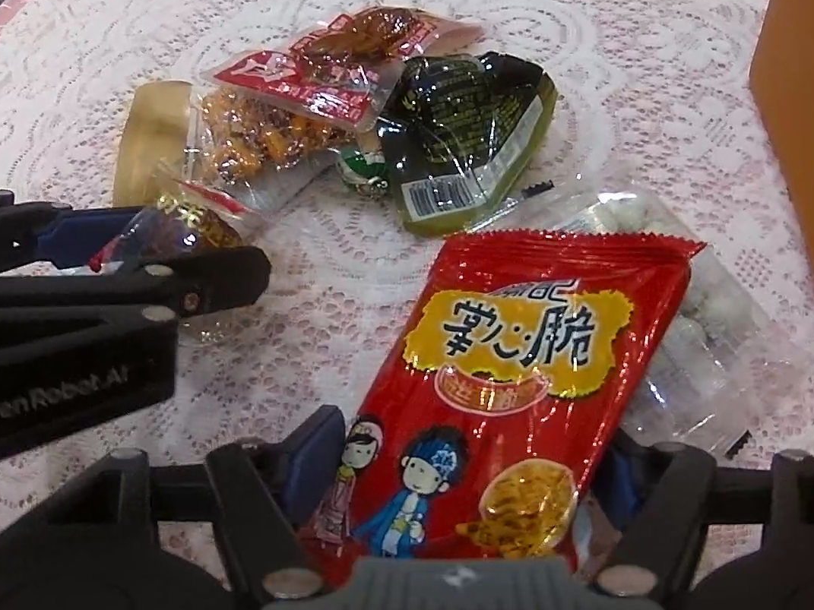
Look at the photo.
Which statement about distance from the camera is true: the dark green packet seen at (464, 122) is nearer or the red pouch seen at (485, 424) is nearer?
The red pouch is nearer.
If depth keying removed only the more distant of the red pouch seen at (485, 424) and the dark green packet seen at (464, 122), would the dark green packet seen at (464, 122) disappear from the picture?
Yes.
